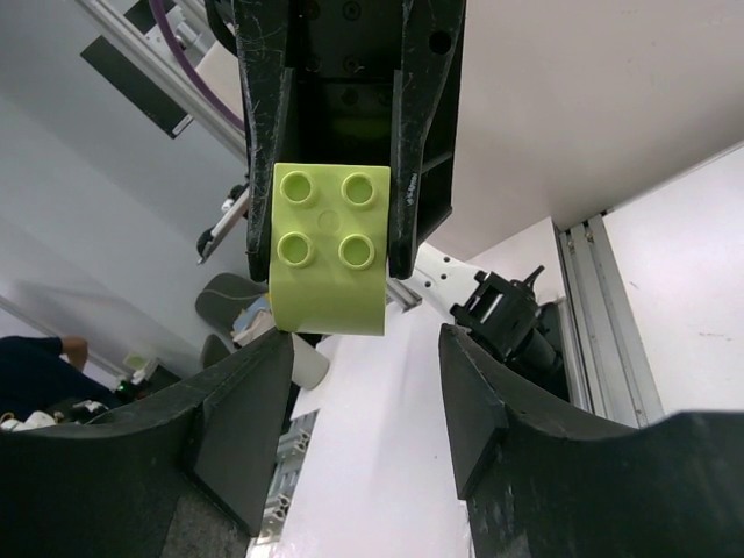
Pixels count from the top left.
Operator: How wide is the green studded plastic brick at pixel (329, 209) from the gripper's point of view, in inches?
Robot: approximately 1.1 inches
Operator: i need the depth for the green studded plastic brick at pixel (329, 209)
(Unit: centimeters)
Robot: approximately 12.0 centimeters
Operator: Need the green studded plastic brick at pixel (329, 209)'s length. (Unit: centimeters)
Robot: approximately 4.6 centimeters
